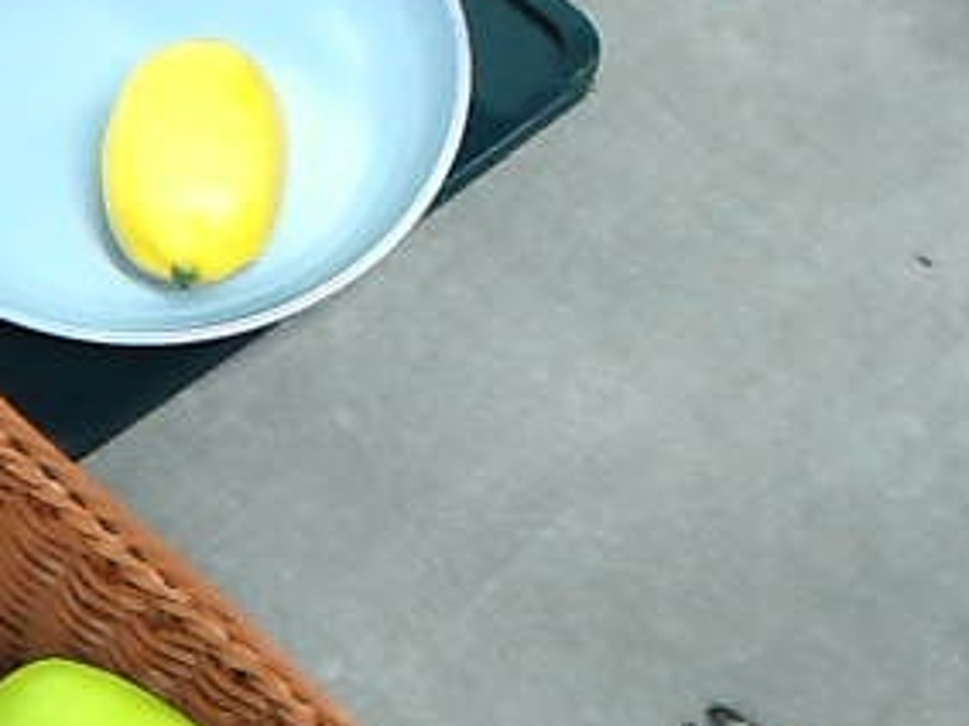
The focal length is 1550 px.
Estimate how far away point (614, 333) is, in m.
0.500
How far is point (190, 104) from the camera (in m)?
0.478
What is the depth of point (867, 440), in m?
0.484
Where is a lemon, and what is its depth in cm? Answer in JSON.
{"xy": [193, 155], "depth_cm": 47.1}
